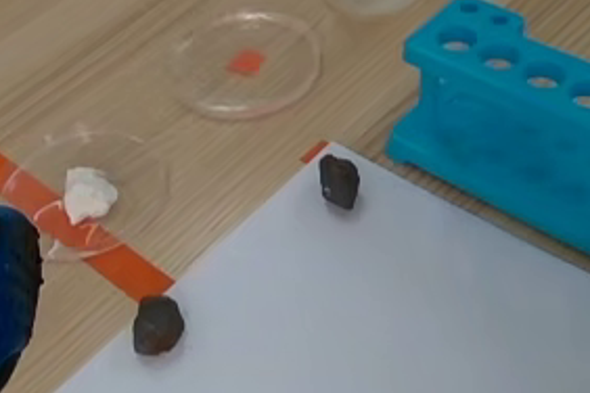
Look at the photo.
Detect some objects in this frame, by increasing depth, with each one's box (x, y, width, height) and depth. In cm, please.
- dark brown stone: [132, 297, 52, 58], 35.5 cm
- dark brown stone: [320, 155, 40, 56], 40.0 cm
- clear petri dish: [0, 130, 169, 131], 44.1 cm
- clear petri dish: [167, 10, 153, 109], 49.1 cm
- orange tape strip: [228, 48, 38, 29], 49.1 cm

